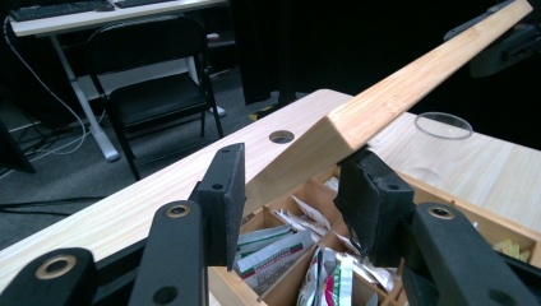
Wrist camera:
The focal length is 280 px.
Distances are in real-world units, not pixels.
For the log: distance between point (523, 186) and point (45, 22)? A rough figure will do. Tell me briefly.
Answer: My estimate is 1825 millimetres.
For the log: distance between point (513, 145) and point (214, 213)? A rough figure will do. Tell me briefly.
Answer: My estimate is 595 millimetres.
For the log: distance between point (340, 153) and point (118, 68)? A rough figure will do. Tell me briefly.
Answer: My estimate is 1164 millimetres.
i need the depth for point (214, 213)
A rough figure will do. Tell me briefly.
Answer: Point (214, 213) sits about 74 millimetres away.
How far away does point (118, 68) sit from the point where this was shot? A rough figure will do. Tell me briefly.
Answer: Somewhere near 1030 millimetres.
